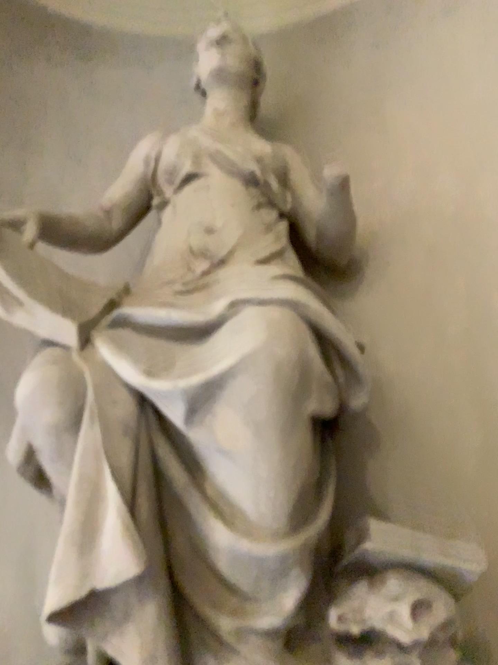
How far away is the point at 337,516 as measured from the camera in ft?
7.09

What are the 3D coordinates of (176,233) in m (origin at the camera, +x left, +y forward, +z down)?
(0.30, 2.26, -0.40)

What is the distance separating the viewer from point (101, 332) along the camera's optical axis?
1637 millimetres

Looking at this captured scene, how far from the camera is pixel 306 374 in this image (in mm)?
1444

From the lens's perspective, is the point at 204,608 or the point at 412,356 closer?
the point at 204,608

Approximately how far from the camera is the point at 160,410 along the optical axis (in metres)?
1.43

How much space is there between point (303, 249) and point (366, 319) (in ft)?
1.53

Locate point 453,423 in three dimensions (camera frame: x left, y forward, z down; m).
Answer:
(-0.84, 2.26, 0.38)

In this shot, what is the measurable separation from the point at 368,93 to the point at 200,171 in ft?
4.25

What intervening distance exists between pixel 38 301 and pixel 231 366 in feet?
2.23

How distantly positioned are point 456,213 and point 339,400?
4.43ft

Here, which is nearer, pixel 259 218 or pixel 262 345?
pixel 262 345

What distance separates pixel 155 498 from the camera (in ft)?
4.99

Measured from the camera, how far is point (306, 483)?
1.50 meters

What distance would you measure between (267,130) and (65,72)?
4.20 ft

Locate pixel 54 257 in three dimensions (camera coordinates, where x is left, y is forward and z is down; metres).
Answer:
(1.00, 2.78, -0.37)

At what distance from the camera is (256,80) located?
285 centimetres

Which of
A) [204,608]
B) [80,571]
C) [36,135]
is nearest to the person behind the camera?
[80,571]

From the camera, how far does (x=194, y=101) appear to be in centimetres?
343

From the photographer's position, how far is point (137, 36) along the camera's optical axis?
11.7ft

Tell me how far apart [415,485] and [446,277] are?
0.92 metres

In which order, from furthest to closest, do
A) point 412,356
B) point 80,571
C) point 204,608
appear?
point 412,356 > point 204,608 > point 80,571
